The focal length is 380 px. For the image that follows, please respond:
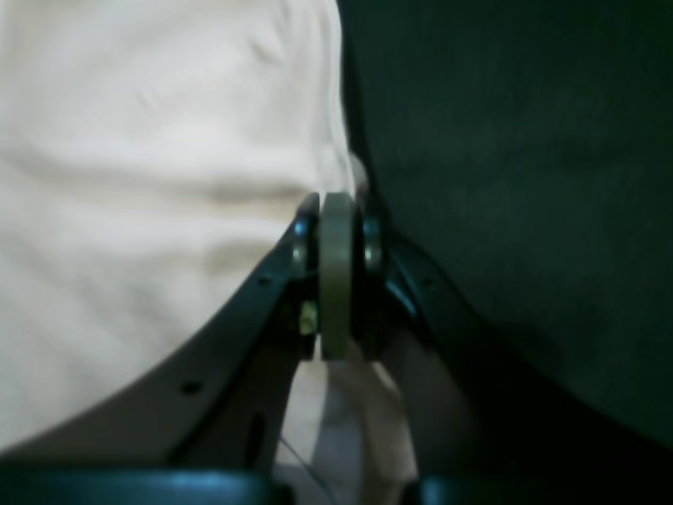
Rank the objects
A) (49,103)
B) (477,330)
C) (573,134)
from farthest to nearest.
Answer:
(49,103) > (573,134) > (477,330)

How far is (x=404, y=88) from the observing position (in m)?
0.146

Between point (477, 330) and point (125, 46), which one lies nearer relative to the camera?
point (477, 330)

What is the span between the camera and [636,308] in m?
0.125

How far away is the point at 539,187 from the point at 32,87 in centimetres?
23.4

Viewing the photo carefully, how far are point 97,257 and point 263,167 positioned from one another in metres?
0.089

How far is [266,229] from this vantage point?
5.65 inches

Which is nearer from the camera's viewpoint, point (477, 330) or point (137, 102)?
point (477, 330)

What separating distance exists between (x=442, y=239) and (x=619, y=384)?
0.075m

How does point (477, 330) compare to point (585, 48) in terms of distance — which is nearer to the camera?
point (477, 330)

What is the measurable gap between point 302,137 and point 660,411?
15.3 centimetres

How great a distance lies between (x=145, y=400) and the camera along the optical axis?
0.180ft

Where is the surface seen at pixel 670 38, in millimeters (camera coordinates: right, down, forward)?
(114, -73, 126)

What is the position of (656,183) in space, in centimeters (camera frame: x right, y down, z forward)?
(10.7, -2.3, 12.5)

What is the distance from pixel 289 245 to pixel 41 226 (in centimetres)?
15.3

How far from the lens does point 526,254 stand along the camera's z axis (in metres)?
0.134

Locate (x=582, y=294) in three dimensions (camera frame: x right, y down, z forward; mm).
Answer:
(84, 14, 129)

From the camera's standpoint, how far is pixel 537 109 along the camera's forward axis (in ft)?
0.442

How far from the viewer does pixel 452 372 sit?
6.0cm

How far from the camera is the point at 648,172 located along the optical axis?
0.413ft

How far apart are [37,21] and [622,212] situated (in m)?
0.273

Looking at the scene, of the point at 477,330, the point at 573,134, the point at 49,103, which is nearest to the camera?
the point at 477,330

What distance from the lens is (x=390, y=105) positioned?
14.7cm
